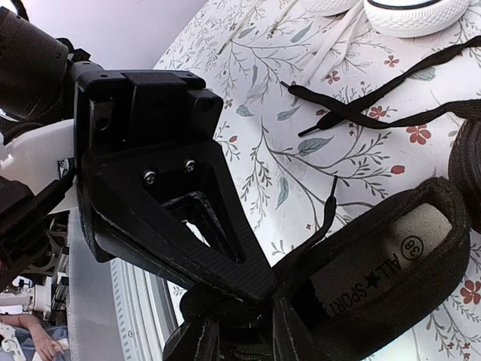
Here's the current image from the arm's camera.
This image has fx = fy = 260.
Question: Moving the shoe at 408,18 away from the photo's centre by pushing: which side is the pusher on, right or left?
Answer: left

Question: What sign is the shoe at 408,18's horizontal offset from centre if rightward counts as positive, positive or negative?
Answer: positive

